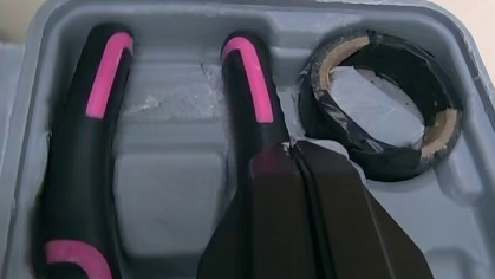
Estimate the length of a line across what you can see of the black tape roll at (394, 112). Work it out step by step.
True size ≈ 4.5 cm
Edge pixels: (313, 57), (449, 150)
Apparent size = √((449 − 313)² + (150 − 57)²) = 165 px
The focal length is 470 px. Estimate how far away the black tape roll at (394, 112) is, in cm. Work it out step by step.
Distance from the camera = focal length × true size / apparent size = 470 × 4.5 / 165 = 12.8 cm
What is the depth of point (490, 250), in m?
0.120
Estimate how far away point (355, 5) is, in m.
0.140
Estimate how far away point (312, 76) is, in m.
0.130
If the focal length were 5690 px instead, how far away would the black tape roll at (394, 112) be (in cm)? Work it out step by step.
Distance from the camera = focal length × true size / apparent size = 5690 × 4.5 / 165 = 155.2 cm
